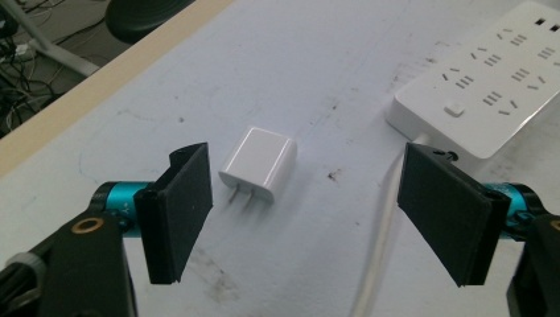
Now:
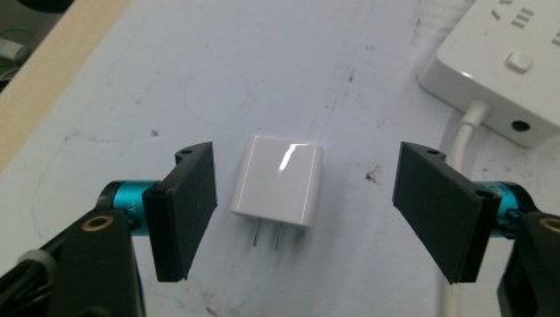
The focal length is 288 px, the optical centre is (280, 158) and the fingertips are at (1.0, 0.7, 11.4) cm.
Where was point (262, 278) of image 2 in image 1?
[229, 231]
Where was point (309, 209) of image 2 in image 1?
[274, 179]
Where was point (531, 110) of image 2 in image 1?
[458, 143]
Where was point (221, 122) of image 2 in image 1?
[231, 120]
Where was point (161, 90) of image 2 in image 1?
[195, 93]
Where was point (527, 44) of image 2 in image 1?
[464, 98]
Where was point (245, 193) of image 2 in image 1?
[234, 161]
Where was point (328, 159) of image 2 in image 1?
[302, 157]
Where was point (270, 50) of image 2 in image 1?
[280, 80]
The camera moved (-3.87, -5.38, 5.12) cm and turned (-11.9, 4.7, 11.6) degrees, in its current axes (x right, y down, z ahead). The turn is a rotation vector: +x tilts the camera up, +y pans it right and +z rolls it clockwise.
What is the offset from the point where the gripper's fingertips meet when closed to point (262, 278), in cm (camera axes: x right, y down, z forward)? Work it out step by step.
Match in image 1: (229, 231)
Lens distortion: small
Corrected for the turn = (229, 231) rotated by (11.9, -4.7, -11.6) degrees = (216, 182)
Parallax in y = 182 - 278 = -96 px
Pixels from centre = 182 - 158 = 24 px
Depth = (focal length · move down - pixels from centre · move ahead) / parallax = (288 · (-5.38) - 24 · 5.12) / (-96) = (-1549.44 - 122.88) / (-96) = -1672.32 / (-96) = 17.4 cm
Right of the camera = (x - centre x) · depth / focal length = (262 - 280) · 17.4 / 288 = -1.1 cm
Down from the camera = (y - centre y) · depth / focal length = (278 - 158) · 17.4 / 288 = 7.2 cm
Offset = (right, down, depth) - fingertips = (-1.1, 7.2, 17.4) - (1.0, 0.7, 11.4) = (-2.1, 6.5, 6.0) cm
Between the fingers? no
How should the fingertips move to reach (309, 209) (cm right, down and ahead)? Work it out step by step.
Match in image 1: (274, 179)
Lens distortion: small
Corrected for the turn = (274, 179) rotated by (11.9, -4.7, -11.6) degrees = (249, 122)
Parallax in y = 122 - 209 = -87 px
Pixels from centre = 122 - 158 = -36 px
Depth = (focal length · move down - pixels from centre · move ahead) / parallax = (288 · (-5.38) - (-36) · 5.12) / (-87) = (-1549.44 - (-184.32)) / (-87) = -1365.12 / (-87) = 15.7 cm
Right of the camera = (x - centre x) · depth / focal length = (309 - 280) · 15.7 / 288 = 1.6 cm
Down from the camera = (y - centre y) · depth / focal length = (209 - 158) · 15.7 / 288 = 2.8 cm
Offset = (right, down, depth) - fingertips = (1.6, 2.8, 15.7) - (1.0, 0.7, 11.4) = (0.6, 2.1, 4.3) cm
Between the fingers? no
